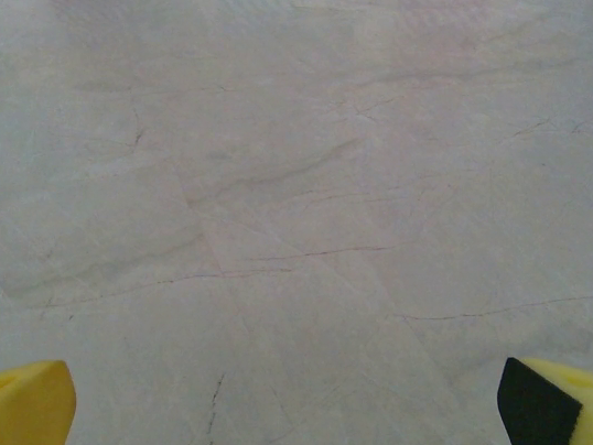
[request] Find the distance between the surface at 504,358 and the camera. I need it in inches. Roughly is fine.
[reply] 6 in
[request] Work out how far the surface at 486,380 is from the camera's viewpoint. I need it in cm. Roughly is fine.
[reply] 15 cm
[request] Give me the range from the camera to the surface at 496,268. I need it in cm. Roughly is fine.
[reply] 18 cm
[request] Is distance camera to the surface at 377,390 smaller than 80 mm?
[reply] no
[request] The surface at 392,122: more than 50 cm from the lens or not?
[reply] no
